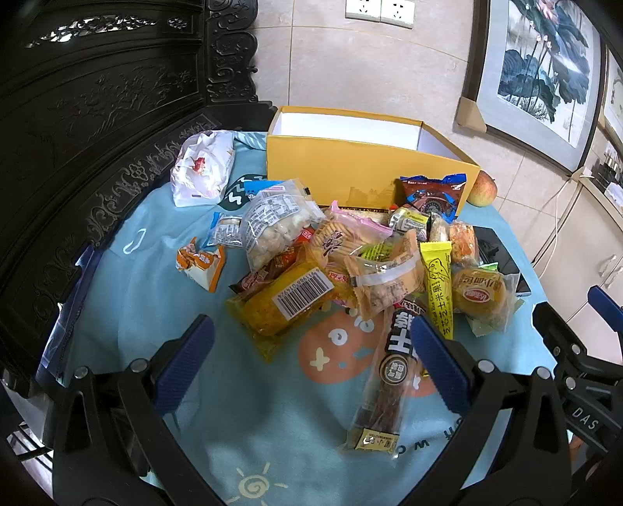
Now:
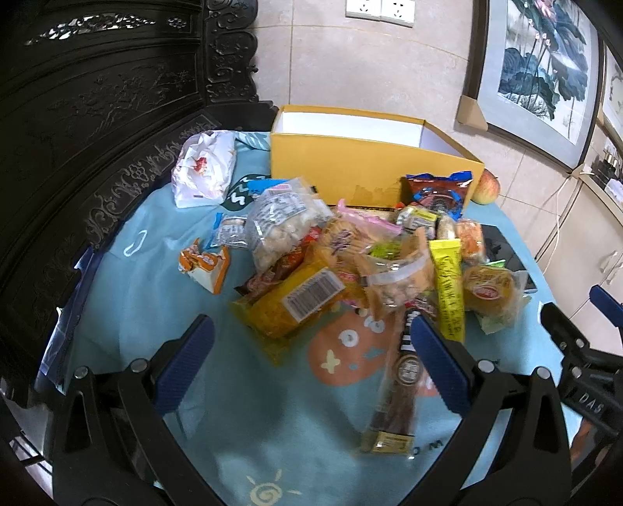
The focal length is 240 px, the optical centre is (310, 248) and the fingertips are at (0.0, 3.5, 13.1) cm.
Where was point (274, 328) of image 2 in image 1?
[265, 326]
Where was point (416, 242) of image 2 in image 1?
[406, 244]
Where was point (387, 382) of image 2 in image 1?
[374, 381]
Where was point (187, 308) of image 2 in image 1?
[185, 307]
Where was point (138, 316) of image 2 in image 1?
[137, 315]
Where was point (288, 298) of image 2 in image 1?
[279, 297]
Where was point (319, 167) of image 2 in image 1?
[314, 168]
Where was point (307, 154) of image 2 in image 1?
[302, 156]
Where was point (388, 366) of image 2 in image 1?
[375, 365]
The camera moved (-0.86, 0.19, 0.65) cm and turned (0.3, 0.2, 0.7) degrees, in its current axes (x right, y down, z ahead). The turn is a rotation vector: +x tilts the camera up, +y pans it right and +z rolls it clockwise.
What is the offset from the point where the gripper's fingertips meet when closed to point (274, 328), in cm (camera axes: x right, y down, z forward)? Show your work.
Match in image 1: (265, 326)
Lens distortion: small
Without the rotation = (265, 326) rotated by (-0.3, -0.2, -0.7) degrees = (265, 328)
Disparity in x = 265 − 274 = -9 px, too small to triangulate
Depth by eye ≈ 19.2 cm
Right of the camera ≈ -3.1 cm
Down from the camera ≈ 6.8 cm
Offset = (right, down, depth) − fingertips = (-3.1, 6.8, 19.2) − (0.0, 3.5, 13.1) = (-3.1, 3.3, 6.1) cm
If I closed now, would that point be between the fingertips? no
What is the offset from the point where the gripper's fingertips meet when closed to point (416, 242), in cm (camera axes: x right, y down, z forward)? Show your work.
Match in image 1: (406, 244)
Lens distortion: too large to triangulate
Depth by eye ≈ 22.0 cm
Right of the camera ≈ 10.3 cm
Down from the camera ≈ -0.6 cm
Offset = (right, down, depth) − fingertips = (10.3, -0.6, 22.0) − (0.0, 3.5, 13.1) = (10.3, -4.1, 8.9) cm
If I closed now, would that point be between the fingertips? no
